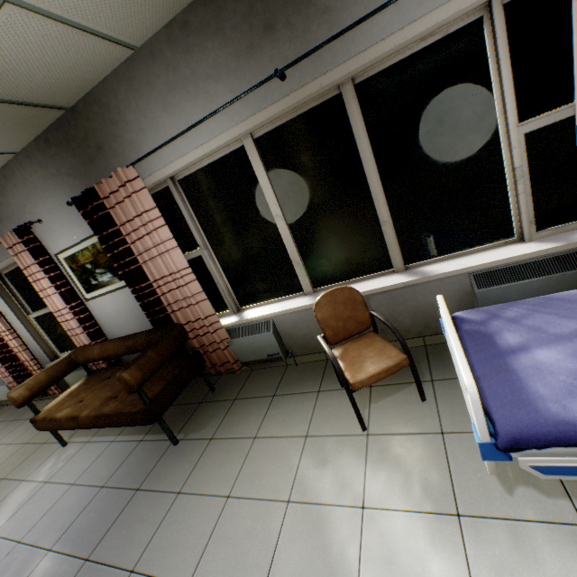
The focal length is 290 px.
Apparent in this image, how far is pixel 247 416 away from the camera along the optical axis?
112 inches

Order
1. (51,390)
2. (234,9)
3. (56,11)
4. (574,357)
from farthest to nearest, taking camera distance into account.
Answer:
(51,390), (234,9), (56,11), (574,357)

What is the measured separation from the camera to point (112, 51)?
2289mm

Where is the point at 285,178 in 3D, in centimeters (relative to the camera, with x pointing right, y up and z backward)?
(-3, 102, -268)

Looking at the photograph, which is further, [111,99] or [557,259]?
[111,99]

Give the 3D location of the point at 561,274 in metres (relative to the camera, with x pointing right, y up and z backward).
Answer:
(1.98, 0.10, -2.10)

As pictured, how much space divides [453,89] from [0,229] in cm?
542

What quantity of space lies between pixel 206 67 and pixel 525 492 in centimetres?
349

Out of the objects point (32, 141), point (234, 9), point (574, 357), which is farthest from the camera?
point (32, 141)

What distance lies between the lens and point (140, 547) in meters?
2.03

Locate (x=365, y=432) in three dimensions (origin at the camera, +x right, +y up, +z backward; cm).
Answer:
(58, -108, -216)

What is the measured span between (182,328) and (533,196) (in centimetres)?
340

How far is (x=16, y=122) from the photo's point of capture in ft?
8.71

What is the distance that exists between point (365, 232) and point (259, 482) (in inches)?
87.8

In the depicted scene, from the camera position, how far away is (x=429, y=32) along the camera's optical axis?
1.93 metres

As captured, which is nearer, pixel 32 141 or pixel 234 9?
pixel 234 9

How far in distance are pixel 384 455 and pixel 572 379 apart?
1.16 meters

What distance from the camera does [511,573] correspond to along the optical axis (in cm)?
124

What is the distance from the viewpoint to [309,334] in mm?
3135

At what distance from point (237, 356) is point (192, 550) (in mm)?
1791

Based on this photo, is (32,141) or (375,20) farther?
(32,141)

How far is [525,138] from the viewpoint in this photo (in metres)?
2.03

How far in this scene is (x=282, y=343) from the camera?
3.26m
